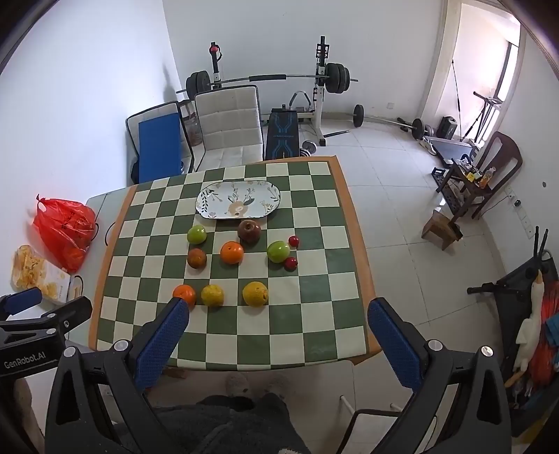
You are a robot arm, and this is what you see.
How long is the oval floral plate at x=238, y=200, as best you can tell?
11 inches
